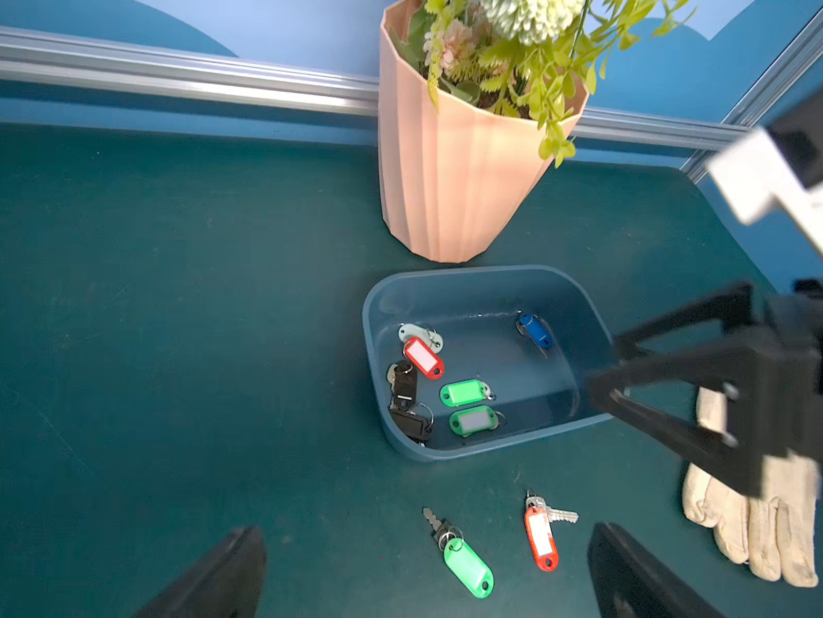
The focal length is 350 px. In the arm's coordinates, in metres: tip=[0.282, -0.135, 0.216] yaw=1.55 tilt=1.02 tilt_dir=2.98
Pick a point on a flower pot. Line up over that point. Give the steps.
Flower pot: pixel (451, 176)
Going straight down, the gripper lands at: (366, 537)
Gap right in the image ~ 0.043 m
Gap up in the image ~ 0.262 m
Image right, in the arm's axes = (cos(yaw), sin(yaw)) = (cos(1.55), sin(1.55)) = (0.021, 1.000)
Image up, in the arm's axes = (-sin(yaw), cos(yaw)) = (-1.000, 0.021)
Move = gap right * image right + gap up * image up = 0.043 * (0.021, 1.000) + 0.262 * (-1.000, 0.021) = (-0.261, 0.049) m
Target = tip + move = (0.282, -0.135) + (-0.261, 0.049) = (0.021, -0.086) m
Distance to move = sqrt((-0.261)**2 + 0.049**2) = 0.266 m
Lined up to begin with (within 0.02 m)? 0.266 >= 0.02, so no
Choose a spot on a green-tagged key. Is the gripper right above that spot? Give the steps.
Green-tagged key: pixel (465, 566)
Going straight down, the gripper lands at: (366, 537)
Gap right in the image ~ 0.077 m
Gap up in the image ~ -0.018 m
Image right, in the arm's axes = (cos(yaw), sin(yaw)) = (cos(1.55), sin(1.55)) = (0.021, 1.000)
Image up, in the arm's axes = (-sin(yaw), cos(yaw)) = (-1.000, 0.021)
Move = gap right * image right + gap up * image up = 0.077 * (0.021, 1.000) + (-0.018) * (-1.000, 0.021) = (0.020, 0.077) m
Target = tip + move = (0.282, -0.135) + (0.020, 0.077) = (0.302, -0.058) m
Distance to move = sqrt(0.020**2 + 0.077**2) = 0.080 m
Lined up (within 0.02 m)? 0.080 >= 0.02, so no
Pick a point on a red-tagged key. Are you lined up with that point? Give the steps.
Red-tagged key: pixel (540, 538)
Going straight down, the gripper lands at: (366, 537)
Gap right in the image ~ 0.147 m
Gap up in the image ~ -0.001 m
Image right, in the arm's axes = (cos(yaw), sin(yaw)) = (cos(1.55), sin(1.55)) = (0.021, 1.000)
Image up, in the arm's axes = (-sin(yaw), cos(yaw)) = (-1.000, 0.021)
Move = gap right * image right + gap up * image up = 0.147 * (0.021, 1.000) + (-0.001) * (-1.000, 0.021) = (0.004, 0.147) m
Target = tip + move = (0.282, -0.135) + (0.004, 0.147) = (0.286, 0.012) m
Distance to move = sqrt(0.004**2 + 0.147**2) = 0.147 m
Lined up (within 0.02 m)? 0.147 >= 0.02, so no
